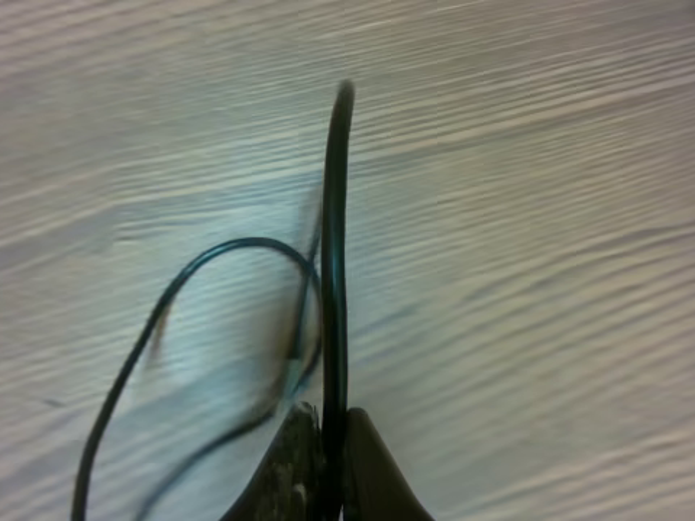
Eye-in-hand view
Need depth of pixel (277, 44) from the camera. [cm]
28.0
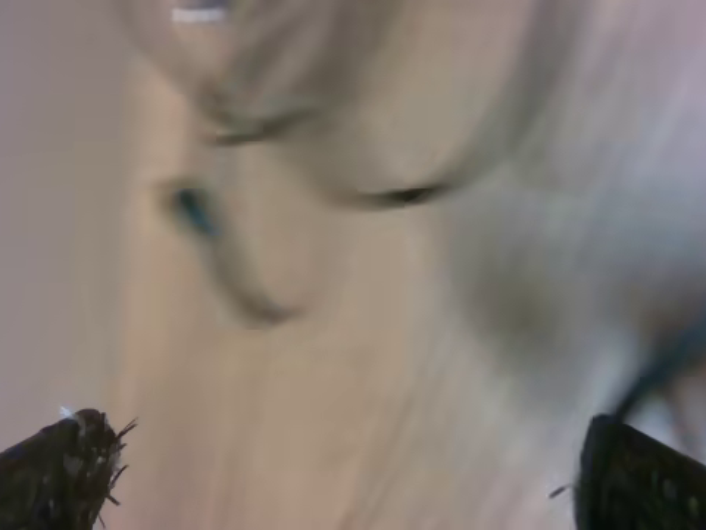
Need depth of pixel (412, 168) from the camera. [cm]
16.9
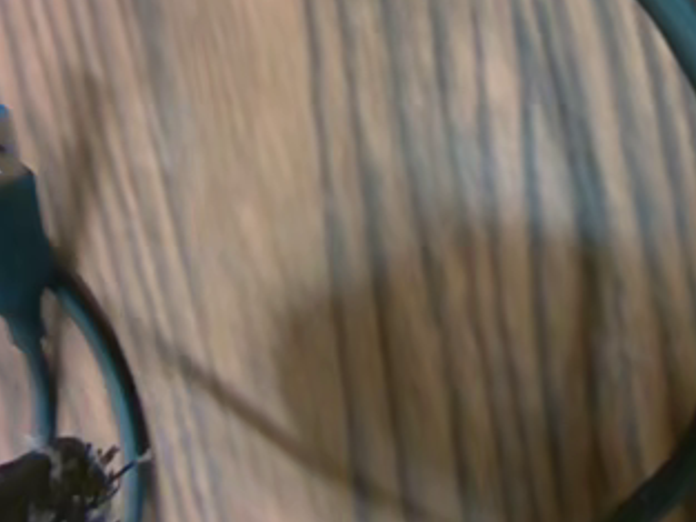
Need depth of pixel (170, 209) from the camera. [cm]
14.2
